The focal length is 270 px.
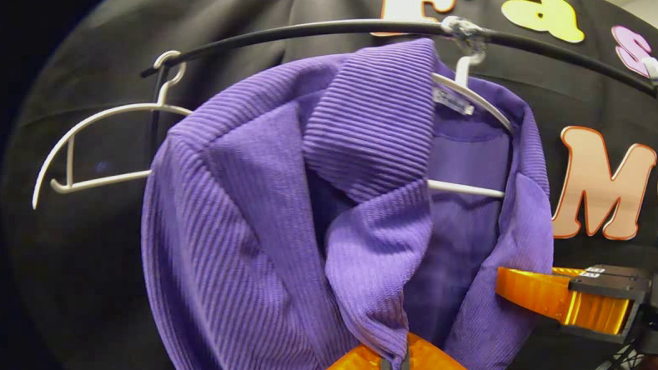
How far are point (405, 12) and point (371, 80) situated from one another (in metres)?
0.639

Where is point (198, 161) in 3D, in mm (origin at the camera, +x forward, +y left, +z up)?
(101, 54, 12)

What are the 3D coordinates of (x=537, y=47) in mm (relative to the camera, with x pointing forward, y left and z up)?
(163, -180, 161)

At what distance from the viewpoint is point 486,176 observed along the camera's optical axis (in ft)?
0.696

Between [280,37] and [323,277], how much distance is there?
0.850 ft

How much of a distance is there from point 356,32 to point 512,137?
0.192 m

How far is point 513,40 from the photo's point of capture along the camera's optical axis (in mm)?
170

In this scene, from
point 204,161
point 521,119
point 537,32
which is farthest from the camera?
point 537,32

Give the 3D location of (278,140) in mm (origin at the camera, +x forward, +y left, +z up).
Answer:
(114, 22, 22)

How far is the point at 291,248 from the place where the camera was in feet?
0.365

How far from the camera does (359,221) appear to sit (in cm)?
11.5

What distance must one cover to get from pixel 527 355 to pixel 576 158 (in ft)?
1.981

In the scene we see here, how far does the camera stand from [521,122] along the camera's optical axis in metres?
0.199

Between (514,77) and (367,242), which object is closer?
(367,242)

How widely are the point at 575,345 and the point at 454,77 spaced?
31.15 inches

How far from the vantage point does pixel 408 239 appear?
10.8cm

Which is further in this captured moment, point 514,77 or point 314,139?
point 514,77

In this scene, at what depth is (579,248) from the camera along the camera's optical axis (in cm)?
37.6

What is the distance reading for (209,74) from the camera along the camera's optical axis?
1.626 ft

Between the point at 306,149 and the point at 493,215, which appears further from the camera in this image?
the point at 493,215

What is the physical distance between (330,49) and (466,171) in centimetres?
57.9

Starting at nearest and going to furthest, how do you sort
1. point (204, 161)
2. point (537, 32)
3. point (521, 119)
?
point (204, 161)
point (521, 119)
point (537, 32)

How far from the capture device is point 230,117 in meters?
0.109
